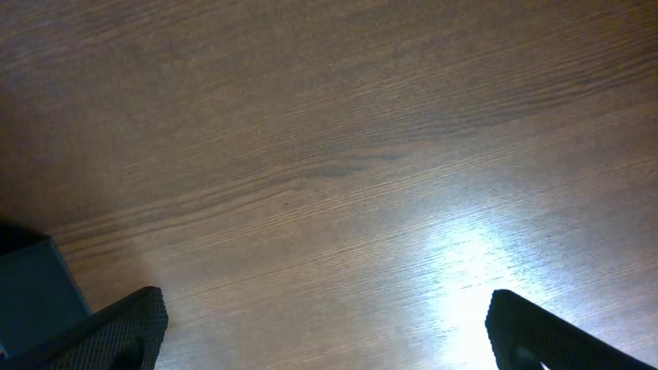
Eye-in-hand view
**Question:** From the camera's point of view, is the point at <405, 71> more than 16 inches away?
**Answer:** No

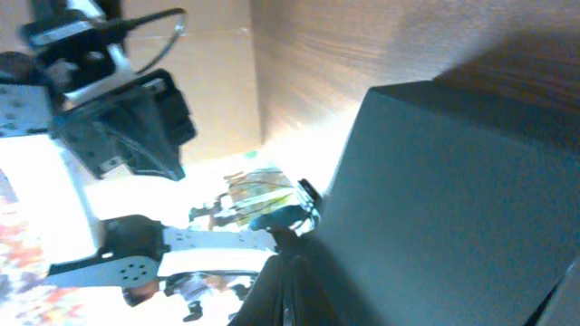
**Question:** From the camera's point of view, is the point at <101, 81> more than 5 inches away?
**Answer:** Yes

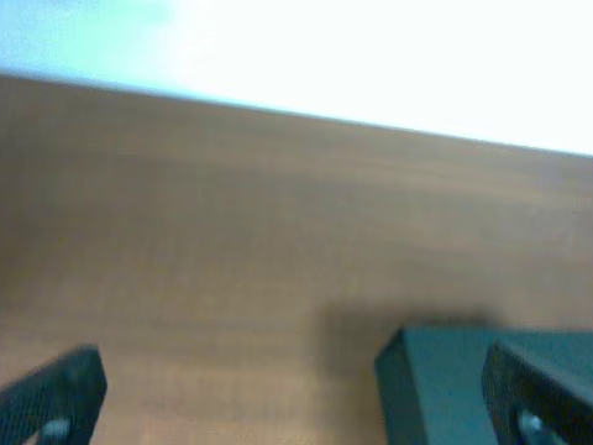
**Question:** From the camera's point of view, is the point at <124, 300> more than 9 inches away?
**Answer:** Yes

